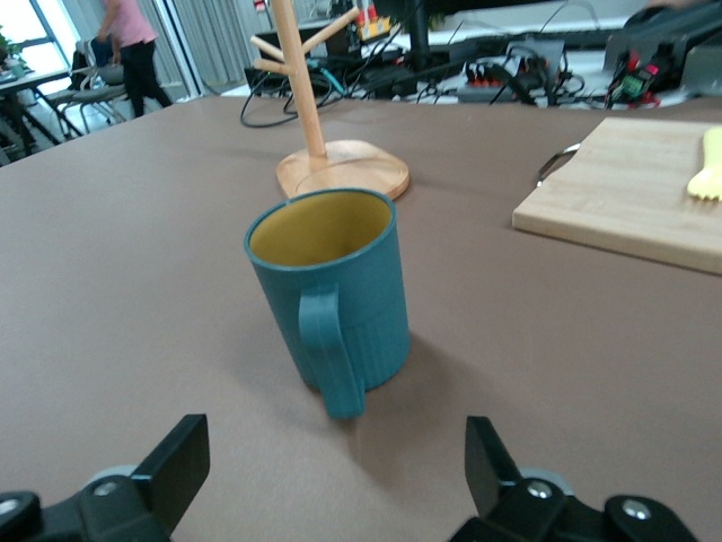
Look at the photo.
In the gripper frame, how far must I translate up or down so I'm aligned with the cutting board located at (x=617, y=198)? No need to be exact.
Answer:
up by 11 cm
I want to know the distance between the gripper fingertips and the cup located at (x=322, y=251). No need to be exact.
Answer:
14 cm
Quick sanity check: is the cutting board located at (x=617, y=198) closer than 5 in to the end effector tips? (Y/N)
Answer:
N
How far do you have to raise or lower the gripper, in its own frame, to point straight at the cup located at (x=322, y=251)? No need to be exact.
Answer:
up by 7 cm
